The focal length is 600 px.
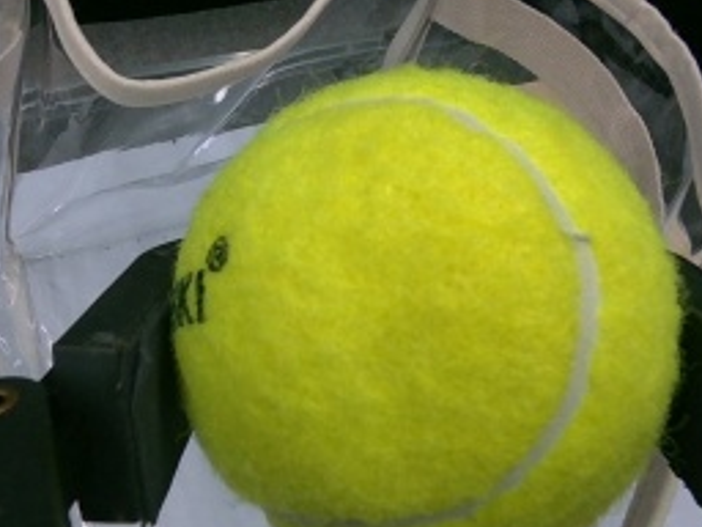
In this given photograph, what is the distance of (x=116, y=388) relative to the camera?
0.220 ft

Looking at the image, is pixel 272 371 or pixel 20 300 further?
pixel 20 300

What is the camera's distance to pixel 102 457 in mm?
70

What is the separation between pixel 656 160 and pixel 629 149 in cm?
1.5

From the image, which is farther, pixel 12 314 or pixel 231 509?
pixel 12 314

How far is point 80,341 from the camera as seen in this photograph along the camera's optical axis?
0.223 feet

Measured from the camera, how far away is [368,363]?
6.2 cm

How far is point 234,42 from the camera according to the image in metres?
1.20

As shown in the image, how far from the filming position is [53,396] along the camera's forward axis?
68mm

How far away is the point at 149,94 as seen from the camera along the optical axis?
179mm

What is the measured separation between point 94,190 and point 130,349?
328 mm

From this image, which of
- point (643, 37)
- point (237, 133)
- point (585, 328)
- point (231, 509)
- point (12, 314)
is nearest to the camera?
point (585, 328)

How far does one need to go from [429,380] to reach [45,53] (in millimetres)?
218

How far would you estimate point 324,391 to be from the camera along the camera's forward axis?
0.06 metres

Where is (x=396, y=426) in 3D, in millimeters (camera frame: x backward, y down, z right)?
(-62, 17, 5)

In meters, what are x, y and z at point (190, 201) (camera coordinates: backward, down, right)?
(-0.376, -0.039, -0.101)

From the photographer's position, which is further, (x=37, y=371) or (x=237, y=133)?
(x=237, y=133)

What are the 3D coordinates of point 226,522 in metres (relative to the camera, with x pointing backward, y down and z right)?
(-0.299, 0.128, -0.062)

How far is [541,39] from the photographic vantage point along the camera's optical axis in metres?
0.26

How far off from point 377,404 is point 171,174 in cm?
34.3

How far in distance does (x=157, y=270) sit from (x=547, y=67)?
0.23 metres

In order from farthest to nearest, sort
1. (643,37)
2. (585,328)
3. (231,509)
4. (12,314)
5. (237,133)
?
(237,133) > (12,314) > (231,509) > (643,37) > (585,328)

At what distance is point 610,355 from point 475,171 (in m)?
0.02
